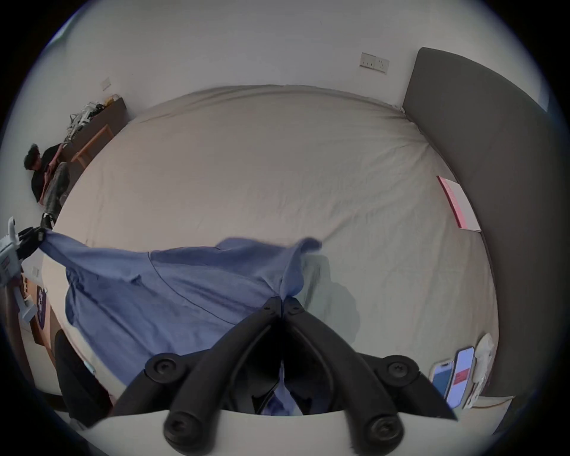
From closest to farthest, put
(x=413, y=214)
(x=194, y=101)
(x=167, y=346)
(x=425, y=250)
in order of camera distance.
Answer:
1. (x=167, y=346)
2. (x=425, y=250)
3. (x=413, y=214)
4. (x=194, y=101)

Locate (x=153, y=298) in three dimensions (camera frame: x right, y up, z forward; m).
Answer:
(-0.232, -0.124, 0.222)

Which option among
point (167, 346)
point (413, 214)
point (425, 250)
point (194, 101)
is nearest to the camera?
point (167, 346)

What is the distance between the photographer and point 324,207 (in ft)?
1.075

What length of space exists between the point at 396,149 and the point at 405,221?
315 mm

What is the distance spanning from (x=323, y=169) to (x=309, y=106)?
438mm

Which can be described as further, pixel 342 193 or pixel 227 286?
pixel 342 193

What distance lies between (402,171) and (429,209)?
14.0 centimetres

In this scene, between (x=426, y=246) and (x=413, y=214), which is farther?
(x=413, y=214)

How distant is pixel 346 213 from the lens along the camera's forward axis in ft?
1.051

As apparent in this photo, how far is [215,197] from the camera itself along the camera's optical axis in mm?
341

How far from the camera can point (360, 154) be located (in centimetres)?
42.5

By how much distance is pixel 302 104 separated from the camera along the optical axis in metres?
0.616

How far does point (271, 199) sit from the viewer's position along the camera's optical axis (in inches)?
13.25

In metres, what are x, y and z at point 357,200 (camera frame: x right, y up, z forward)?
(0.156, 0.060, 0.338)

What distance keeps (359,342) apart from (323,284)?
115 millimetres

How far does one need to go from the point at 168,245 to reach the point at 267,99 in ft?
2.460

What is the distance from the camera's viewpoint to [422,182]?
38.4 cm

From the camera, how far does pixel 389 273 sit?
25.9 centimetres

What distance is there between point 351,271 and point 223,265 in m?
0.210

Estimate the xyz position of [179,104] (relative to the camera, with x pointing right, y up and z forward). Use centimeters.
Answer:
(-66.2, 77.9, 73.1)

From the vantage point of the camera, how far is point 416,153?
0.464 m
